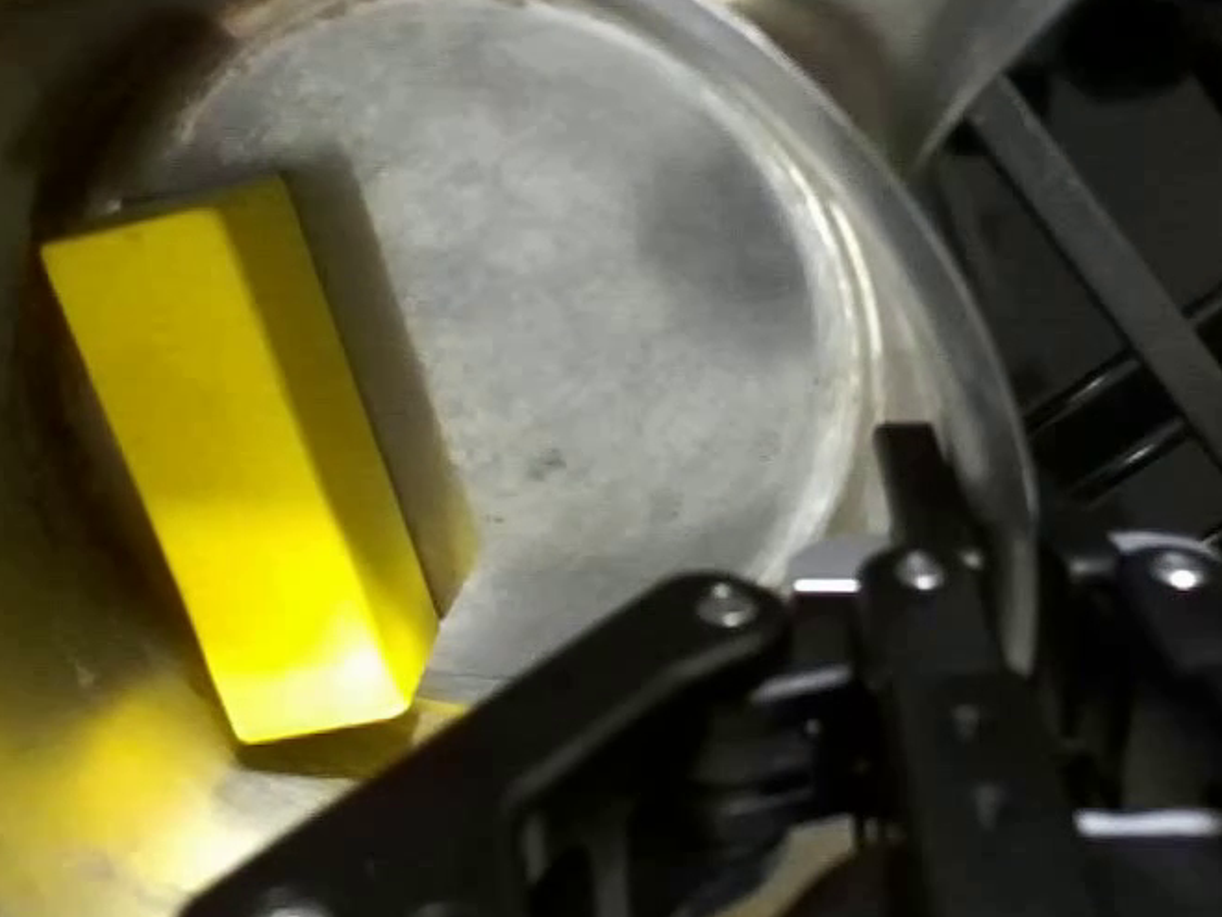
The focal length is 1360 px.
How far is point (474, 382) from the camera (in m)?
0.23
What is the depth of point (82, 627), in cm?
21.9
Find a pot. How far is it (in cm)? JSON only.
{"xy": [580, 141], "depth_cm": 21.1}
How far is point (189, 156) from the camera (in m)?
0.21
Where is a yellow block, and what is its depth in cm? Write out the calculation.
Position in the image: (186, 286)
Endpoints: (160, 212), (345, 725)
Apparent span = sqrt((345 - 160)^2 + (725 - 212)^2) = 545 px
Real span ≈ 8.4 cm
Depth = focal length * real span / apparent span = 1360 * 8.4 / 545 = 21.0 cm
